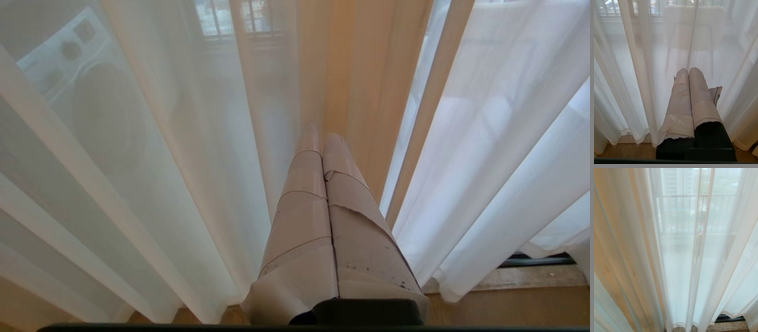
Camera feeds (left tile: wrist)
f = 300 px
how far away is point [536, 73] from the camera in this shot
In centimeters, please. 48.0 centimeters
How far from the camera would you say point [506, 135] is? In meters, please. 0.564 meters
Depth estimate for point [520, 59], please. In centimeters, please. 47.1 centimeters
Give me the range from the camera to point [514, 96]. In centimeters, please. 51.5 centimeters
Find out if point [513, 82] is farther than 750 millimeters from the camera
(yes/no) No
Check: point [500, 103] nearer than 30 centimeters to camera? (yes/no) No
